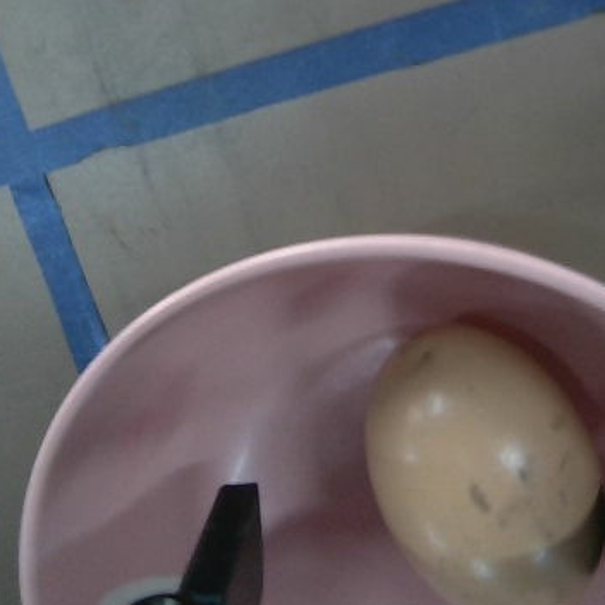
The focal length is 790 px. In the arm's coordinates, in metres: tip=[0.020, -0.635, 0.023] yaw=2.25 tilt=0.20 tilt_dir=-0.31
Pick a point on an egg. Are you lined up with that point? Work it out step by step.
Egg: pixel (487, 471)
Going straight down, the gripper lands at: (430, 518)
Error right in the image ≈ 0.012 m
Error up in the image ≈ 0.021 m
Image right, in the arm's axes = (cos(yaw), sin(yaw)) = (cos(2.25), sin(2.25)) = (-0.628, 0.778)
Image up, in the arm's axes = (-sin(yaw), cos(yaw)) = (-0.778, -0.628)
Move = error right × image right + error up × image up = 0.012 × (-0.628, 0.778) + 0.021 × (-0.778, -0.628) = (-0.024, -0.004) m
Target = tip + move = (0.020, -0.635) + (-0.024, -0.004) = (-0.004, -0.639) m
Distance to move = √((-0.024)² + (-0.004)²) = 0.024 m
Lined up (within 0.02 m)? 0.024 ≥ 0.02, so no
